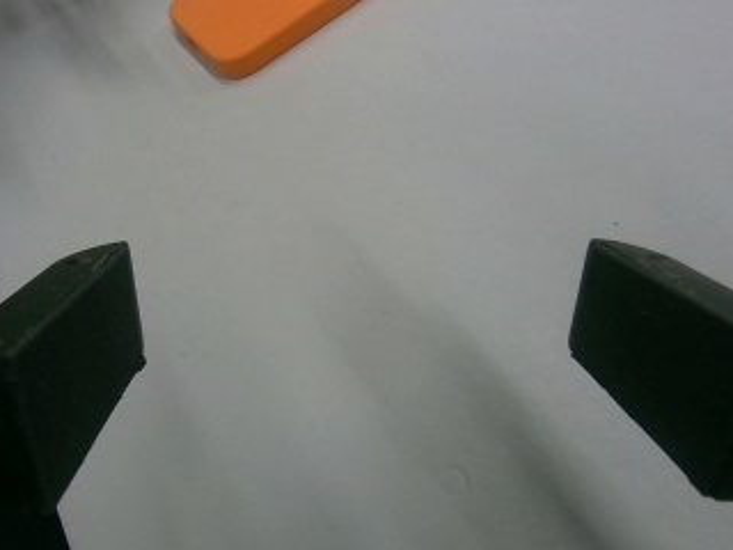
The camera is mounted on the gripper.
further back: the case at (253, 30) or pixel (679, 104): the case at (253, 30)
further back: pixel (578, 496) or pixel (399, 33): pixel (399, 33)
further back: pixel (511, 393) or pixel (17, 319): pixel (511, 393)
